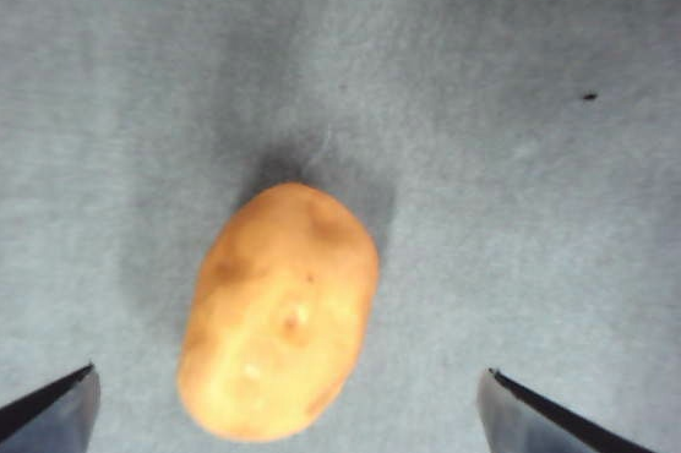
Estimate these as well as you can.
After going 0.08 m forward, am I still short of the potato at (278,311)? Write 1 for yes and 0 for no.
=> 0
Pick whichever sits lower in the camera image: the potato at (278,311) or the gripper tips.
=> the gripper tips
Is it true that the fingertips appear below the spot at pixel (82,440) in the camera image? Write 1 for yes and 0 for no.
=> 0
